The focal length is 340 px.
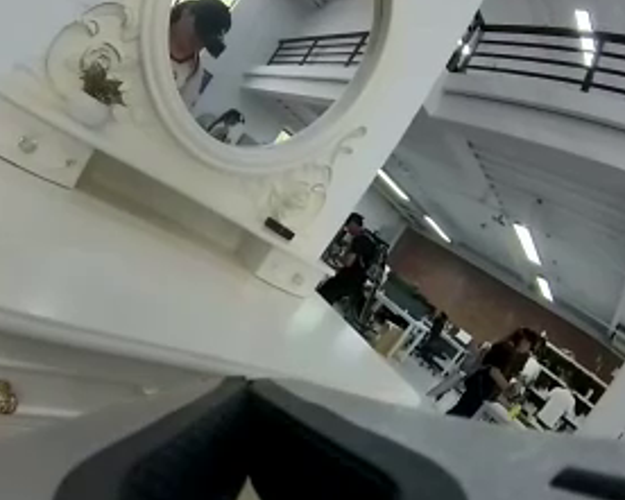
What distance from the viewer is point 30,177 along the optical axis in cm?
34.0

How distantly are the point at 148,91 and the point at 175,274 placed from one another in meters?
0.31

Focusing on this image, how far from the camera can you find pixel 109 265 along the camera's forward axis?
32.9 cm

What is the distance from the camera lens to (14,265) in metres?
0.21

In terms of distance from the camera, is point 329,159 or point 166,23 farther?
point 329,159

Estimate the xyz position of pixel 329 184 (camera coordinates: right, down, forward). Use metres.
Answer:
(0.041, -0.151, 0.780)

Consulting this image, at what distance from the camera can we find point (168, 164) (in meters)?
0.56

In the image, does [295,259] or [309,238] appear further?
[309,238]

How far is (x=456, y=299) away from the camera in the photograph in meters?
5.51

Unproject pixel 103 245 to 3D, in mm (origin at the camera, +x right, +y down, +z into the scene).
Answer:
(-244, -1, 350)

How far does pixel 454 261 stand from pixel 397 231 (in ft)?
3.45

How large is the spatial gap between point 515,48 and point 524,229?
6.972 ft

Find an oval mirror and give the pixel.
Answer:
[270, 16]

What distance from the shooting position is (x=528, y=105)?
7.833 feet

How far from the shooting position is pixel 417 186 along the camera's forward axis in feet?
16.72

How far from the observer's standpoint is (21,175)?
1.074ft

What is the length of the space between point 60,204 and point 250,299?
317mm

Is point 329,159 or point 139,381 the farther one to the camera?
point 329,159
